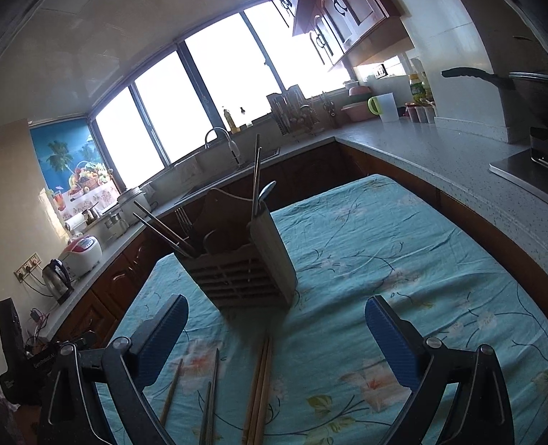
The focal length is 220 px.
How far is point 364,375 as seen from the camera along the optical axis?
0.17 metres

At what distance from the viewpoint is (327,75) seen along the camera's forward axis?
1.61 m

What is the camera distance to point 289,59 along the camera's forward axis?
1580mm

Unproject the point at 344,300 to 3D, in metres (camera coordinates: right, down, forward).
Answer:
(0.092, 0.101, 0.269)

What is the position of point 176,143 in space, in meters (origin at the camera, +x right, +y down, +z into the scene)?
(-0.948, -0.782, 1.935)

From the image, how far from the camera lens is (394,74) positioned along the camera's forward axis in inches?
39.76

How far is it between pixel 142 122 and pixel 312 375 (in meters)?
2.44

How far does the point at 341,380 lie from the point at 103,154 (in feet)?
9.18

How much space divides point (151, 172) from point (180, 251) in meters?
2.15

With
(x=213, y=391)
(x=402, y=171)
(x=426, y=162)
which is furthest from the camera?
(x=402, y=171)

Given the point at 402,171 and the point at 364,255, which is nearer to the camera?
the point at 364,255

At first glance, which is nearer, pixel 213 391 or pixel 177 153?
pixel 213 391

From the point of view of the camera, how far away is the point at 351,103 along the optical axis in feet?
4.65

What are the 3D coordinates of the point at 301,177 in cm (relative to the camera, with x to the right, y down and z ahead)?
(16.2, -26.7, 129.0)

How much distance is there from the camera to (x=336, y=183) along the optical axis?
128.5 cm

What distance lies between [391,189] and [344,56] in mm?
1112

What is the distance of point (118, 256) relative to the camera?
3.652ft

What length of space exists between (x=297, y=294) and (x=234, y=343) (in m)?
0.12

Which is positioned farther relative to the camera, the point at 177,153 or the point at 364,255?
the point at 177,153

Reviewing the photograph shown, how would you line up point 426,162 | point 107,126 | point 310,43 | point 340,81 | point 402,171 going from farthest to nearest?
point 107,126 → point 340,81 → point 310,43 → point 402,171 → point 426,162

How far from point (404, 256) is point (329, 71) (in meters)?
1.93

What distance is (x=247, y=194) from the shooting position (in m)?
1.35

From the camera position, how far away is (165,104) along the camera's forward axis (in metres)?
1.76
